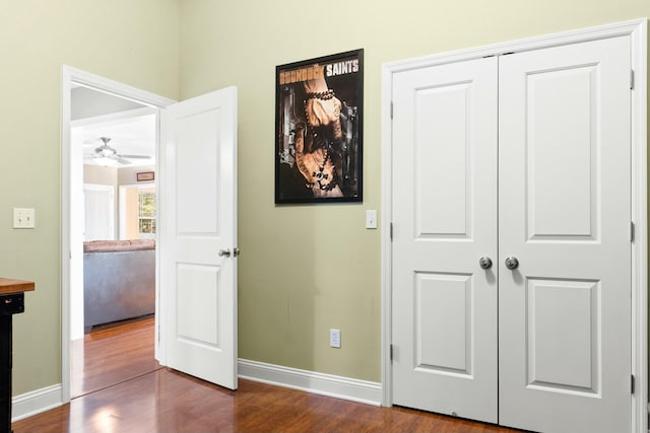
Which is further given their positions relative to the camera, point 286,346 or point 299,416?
point 286,346

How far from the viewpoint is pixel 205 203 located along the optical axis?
9.91 feet

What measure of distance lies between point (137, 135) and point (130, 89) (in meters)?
4.65

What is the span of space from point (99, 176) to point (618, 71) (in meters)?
11.1

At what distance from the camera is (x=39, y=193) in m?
2.57

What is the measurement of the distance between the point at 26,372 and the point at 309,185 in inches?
78.6

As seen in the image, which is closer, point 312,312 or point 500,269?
point 500,269

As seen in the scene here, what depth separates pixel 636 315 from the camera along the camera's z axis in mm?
2092

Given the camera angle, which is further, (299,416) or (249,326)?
(249,326)

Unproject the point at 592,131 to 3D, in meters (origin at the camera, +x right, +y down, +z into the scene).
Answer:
(1.36, -0.43, 2.19)

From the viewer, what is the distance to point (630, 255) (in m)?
2.11

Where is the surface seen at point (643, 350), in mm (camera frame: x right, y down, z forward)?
(1529, 644, 2072)

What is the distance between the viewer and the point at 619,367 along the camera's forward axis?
2.13 meters

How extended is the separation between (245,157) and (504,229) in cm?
184

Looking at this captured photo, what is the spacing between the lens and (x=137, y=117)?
3619 mm

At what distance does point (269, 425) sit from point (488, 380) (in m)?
1.23

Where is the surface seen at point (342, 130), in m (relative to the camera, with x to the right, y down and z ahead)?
(0.11, -0.56, 2.78)

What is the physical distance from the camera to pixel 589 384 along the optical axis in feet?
7.16

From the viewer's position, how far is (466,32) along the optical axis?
8.08 ft

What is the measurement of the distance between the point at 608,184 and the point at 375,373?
5.47ft

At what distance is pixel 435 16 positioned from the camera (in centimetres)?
254
